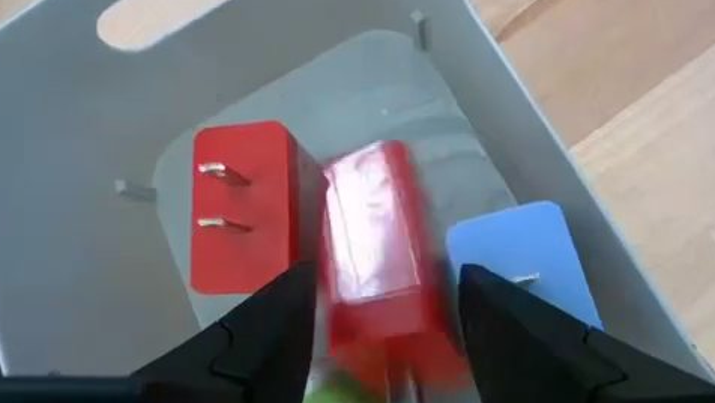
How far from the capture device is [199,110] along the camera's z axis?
189mm

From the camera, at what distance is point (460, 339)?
0.124m

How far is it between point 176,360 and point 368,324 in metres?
0.063

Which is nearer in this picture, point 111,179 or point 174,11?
point 111,179

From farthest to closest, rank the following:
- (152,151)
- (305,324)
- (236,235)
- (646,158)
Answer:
(152,151) > (646,158) > (236,235) > (305,324)

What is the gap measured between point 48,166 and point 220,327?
4.35 inches

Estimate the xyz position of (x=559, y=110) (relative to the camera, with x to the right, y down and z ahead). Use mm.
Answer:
(72, -32, 175)

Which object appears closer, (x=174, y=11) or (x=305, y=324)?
(x=305, y=324)

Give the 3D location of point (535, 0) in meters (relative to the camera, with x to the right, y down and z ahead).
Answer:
(0.067, -0.076, 0.184)

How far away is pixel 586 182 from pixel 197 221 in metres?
0.096

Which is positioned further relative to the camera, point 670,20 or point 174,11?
point 174,11

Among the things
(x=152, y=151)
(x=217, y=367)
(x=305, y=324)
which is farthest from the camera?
(x=152, y=151)

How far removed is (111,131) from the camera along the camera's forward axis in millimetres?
170

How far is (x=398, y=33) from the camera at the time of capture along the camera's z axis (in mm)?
187

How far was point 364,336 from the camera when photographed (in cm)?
11.9

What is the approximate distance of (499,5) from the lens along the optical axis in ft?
0.611

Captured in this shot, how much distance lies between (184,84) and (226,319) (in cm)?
12.2

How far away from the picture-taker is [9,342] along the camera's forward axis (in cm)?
11.0

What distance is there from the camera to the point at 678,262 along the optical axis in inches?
6.27

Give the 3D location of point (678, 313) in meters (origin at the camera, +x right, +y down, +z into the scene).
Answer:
(0.101, 0.035, 0.156)

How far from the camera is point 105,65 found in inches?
5.87

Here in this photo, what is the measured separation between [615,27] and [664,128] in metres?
0.041
